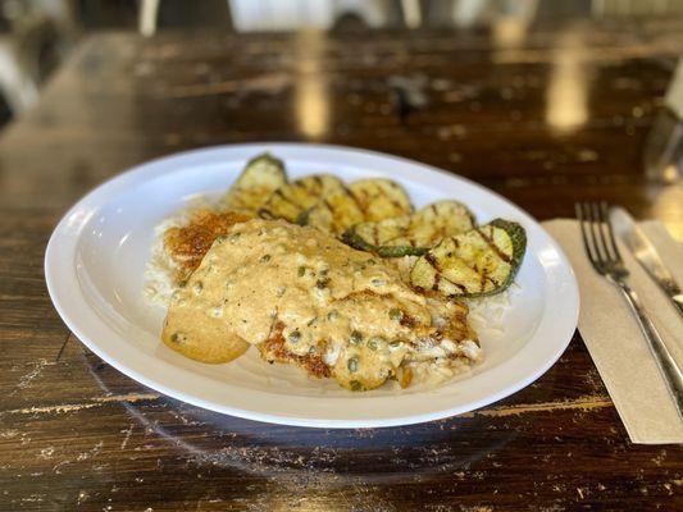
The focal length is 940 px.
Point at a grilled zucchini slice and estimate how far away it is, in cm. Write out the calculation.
Position in the image: (411, 231)
Edges: (350, 245), (473, 215)
Span in the image = sqrt((473 - 350)^2 + (245 - 215)^2) = 127 px
Physical span: about 7.3 cm
Distance from the camera = focal length * physical span / span in the image = 940 * 7.3 / 127 = 54.0 cm
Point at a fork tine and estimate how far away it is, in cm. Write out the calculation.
Position in the image: (584, 233)
Edges: (578, 202), (597, 272)
Span in the image = sqrt((597 - 578)^2 + (272 - 202)^2) = 73 px
Physical span: about 4.6 cm
Distance from the camera = focal length * physical span / span in the image = 940 * 4.6 / 73 = 59.2 cm
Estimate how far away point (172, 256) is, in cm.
52.7
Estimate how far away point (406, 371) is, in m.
0.463
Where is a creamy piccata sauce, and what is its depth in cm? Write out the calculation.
Position in the image: (309, 306)
Edges: (181, 288), (473, 334)
Span in the image = sqrt((473 - 181)^2 + (334 - 288)^2) = 296 px
Physical span: about 15.0 cm
Distance from the camera = focal length * physical span / span in the image = 940 * 15.0 / 296 = 47.6 cm
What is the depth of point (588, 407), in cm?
46.7
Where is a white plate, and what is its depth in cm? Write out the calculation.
Position in the image: (249, 382)
Edges: (45, 263), (572, 328)
Span in the image = sqrt((572 - 45)^2 + (328 - 263)^2) = 531 px
Physical span: about 27.5 cm
Distance from the camera = focal length * physical span / span in the image = 940 * 27.5 / 531 = 48.7 cm
